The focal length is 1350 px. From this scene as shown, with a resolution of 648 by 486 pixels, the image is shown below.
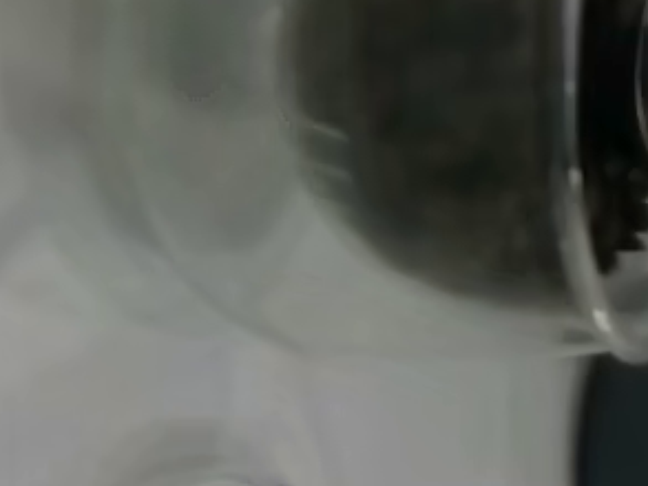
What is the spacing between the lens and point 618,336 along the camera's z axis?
7.59 inches

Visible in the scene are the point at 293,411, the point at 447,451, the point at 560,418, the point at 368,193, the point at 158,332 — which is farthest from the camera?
the point at 560,418

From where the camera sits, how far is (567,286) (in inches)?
7.30

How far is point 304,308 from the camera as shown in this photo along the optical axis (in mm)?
272

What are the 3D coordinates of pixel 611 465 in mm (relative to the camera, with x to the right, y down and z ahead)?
(87, 67, 408)

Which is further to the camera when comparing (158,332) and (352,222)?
(158,332)

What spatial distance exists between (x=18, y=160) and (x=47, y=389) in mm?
36

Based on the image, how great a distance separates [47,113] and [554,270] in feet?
0.258

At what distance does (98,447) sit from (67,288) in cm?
2.7

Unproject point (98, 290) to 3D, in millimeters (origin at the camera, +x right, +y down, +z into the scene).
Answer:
(-36, 8, 216)

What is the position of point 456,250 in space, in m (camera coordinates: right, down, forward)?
(0.019, 0.001, 0.193)

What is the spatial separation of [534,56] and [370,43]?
0.029 metres

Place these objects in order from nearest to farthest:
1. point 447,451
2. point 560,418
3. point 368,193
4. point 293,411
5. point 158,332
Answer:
point 368,193 → point 158,332 → point 293,411 → point 447,451 → point 560,418

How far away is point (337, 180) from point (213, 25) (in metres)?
0.037

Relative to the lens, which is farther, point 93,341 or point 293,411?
point 293,411

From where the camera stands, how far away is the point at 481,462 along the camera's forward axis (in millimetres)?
354

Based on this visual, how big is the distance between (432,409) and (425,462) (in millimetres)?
13

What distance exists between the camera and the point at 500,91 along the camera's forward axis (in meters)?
0.174

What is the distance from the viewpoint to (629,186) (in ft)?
0.694

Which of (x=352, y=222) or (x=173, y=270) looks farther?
(x=173, y=270)

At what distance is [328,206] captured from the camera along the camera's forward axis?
0.694 feet

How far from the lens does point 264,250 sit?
258 millimetres

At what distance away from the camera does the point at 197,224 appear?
23.8 centimetres
